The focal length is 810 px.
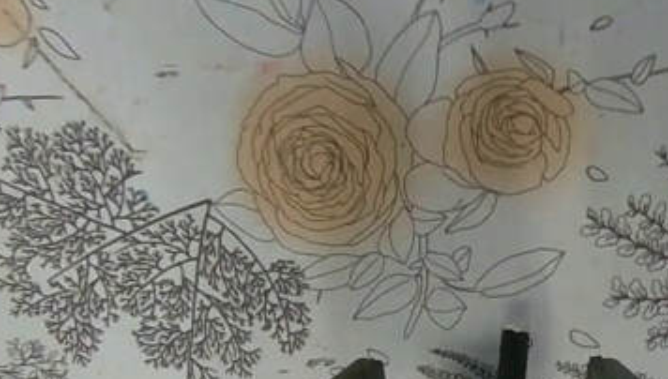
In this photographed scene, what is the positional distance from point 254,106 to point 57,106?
4.8 centimetres

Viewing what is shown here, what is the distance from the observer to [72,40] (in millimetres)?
197

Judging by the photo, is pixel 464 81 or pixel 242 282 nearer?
pixel 464 81

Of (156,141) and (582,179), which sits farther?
(156,141)

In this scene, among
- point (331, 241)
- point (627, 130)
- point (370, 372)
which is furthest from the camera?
point (331, 241)

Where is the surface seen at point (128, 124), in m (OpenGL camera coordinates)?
(-0.045, 0.014, -0.196)

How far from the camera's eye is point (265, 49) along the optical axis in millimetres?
182

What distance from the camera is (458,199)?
0.17 metres

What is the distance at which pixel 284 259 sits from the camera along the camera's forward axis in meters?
0.19

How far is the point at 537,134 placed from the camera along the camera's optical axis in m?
0.17

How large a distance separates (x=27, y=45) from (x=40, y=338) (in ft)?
0.23

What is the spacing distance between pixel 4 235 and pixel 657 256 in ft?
0.51

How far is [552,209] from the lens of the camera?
0.548 feet

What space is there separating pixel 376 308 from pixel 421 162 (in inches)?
1.41

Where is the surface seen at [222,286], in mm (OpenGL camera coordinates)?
(-25, -23, -197)

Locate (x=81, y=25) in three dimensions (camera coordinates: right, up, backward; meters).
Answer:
(-0.053, 0.035, -0.195)

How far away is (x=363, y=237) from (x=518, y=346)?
1.66 inches

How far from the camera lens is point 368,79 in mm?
175

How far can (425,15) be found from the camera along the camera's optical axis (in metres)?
0.17

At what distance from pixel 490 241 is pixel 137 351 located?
0.307ft

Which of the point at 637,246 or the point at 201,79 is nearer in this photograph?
the point at 637,246

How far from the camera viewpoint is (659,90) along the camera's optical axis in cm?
15.5

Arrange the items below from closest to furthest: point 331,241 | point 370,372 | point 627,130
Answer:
point 370,372 < point 627,130 < point 331,241
